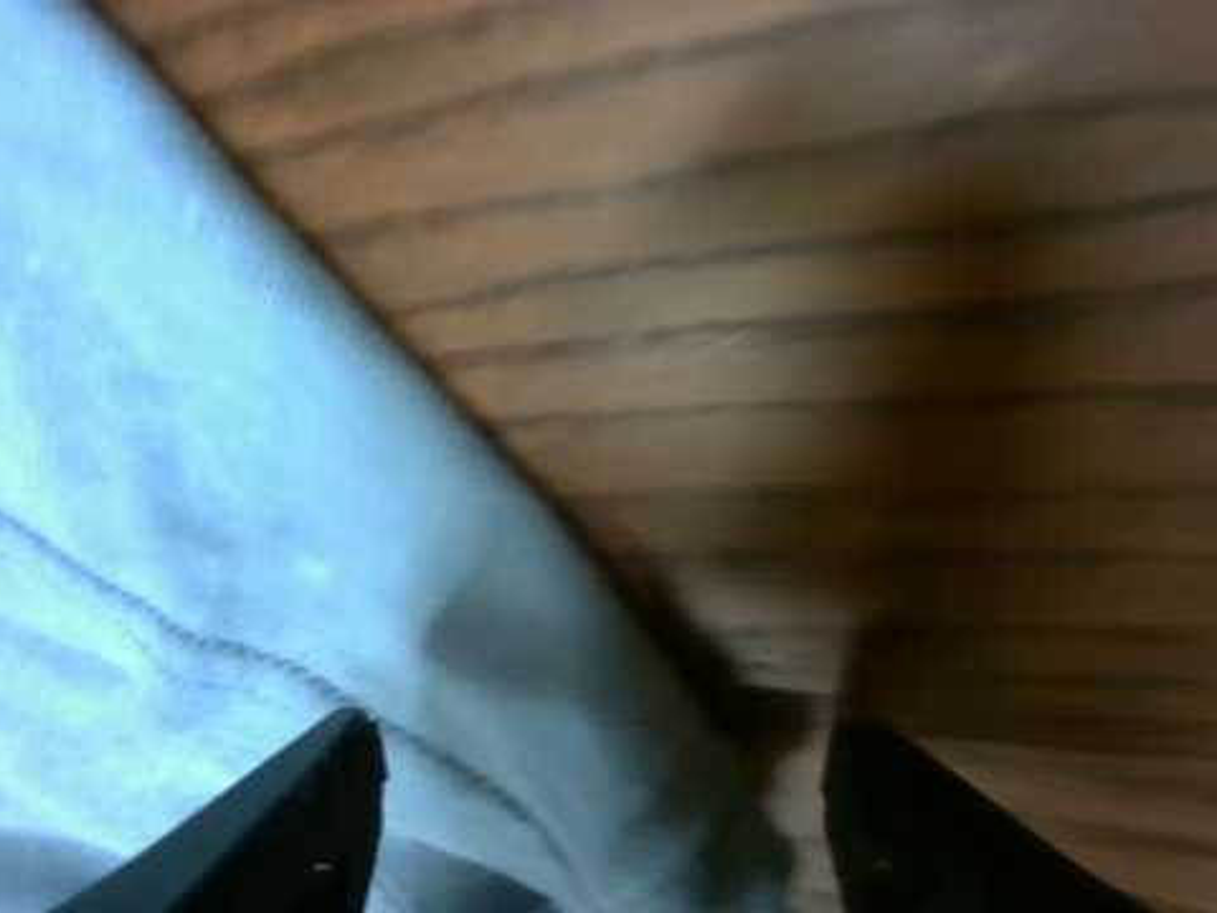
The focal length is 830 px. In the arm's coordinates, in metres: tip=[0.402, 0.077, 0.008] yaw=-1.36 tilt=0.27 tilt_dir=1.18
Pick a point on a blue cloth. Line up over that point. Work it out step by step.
Blue cloth: at (171, 533)
Going straight down, the gripper lands at: (618, 705)
Gap right in the image ≈ -0.068 m
Gap up in the image ≈ 0.015 m
Image right, in the arm's axes = (cos(yaw), sin(yaw)) = (cos(-1.36), sin(-1.36)) = (0.209, -0.978)
Image up, in the arm's axes = (-sin(yaw), cos(yaw)) = (0.978, 0.209)
Move = gap right · image right + gap up · image up = -0.068 · (0.209, -0.978) + 0.015 · (0.978, 0.209) = (0.000, 0.070) m
New position = tip + move = (0.402, 0.077) + (0.000, 0.070) = (0.402, 0.147) m
Length of the move = √(0.000² + 0.070²) = 0.070 m
Lined up already (within 0.02 m)? 0.070 ≥ 0.02, so no
